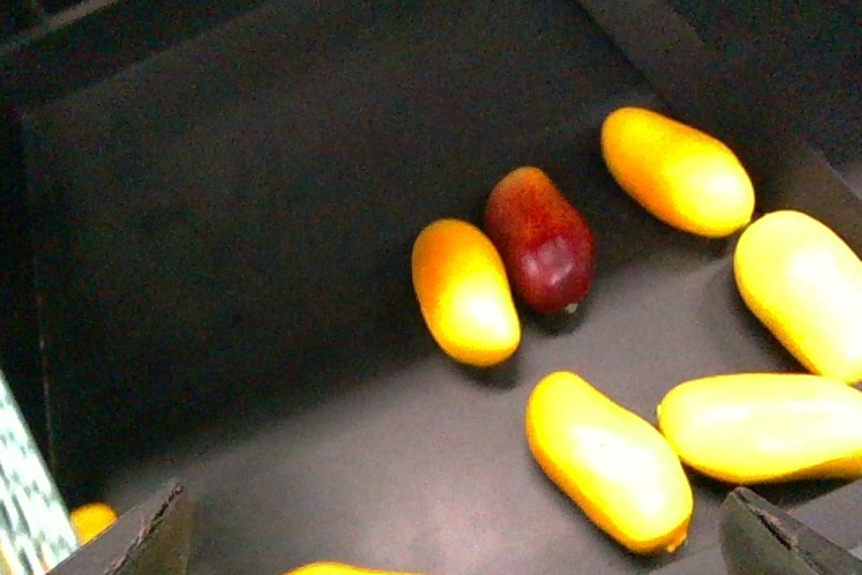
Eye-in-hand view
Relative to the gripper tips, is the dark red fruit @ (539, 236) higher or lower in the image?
Higher
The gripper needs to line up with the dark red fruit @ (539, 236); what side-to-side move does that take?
Right 0.083 m
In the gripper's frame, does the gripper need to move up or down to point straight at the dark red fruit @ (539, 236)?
Down
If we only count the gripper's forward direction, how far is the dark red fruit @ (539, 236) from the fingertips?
0.340 m
